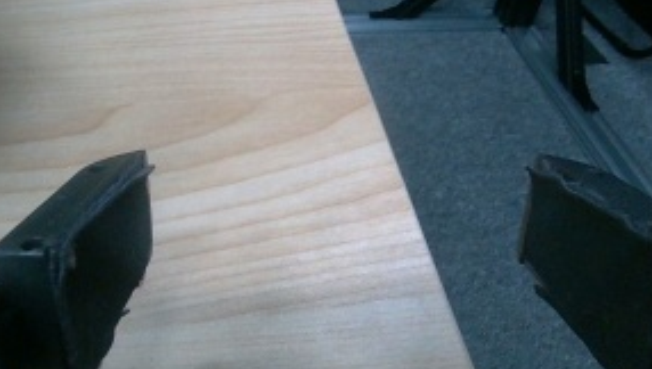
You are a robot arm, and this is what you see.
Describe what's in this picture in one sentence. Two dark gripper fingers are held open over the edge of a light wood-grain tabletop, with grey carpet and some black legs or supports beyond it.
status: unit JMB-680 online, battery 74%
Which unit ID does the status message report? The status message reports unit JMB-680.
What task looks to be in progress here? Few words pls Unclear; open gripper, nothing held
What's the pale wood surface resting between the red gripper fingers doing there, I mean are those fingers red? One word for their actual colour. Black
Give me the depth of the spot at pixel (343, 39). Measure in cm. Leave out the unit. 21.0
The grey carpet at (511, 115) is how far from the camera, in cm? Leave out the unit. 112.8
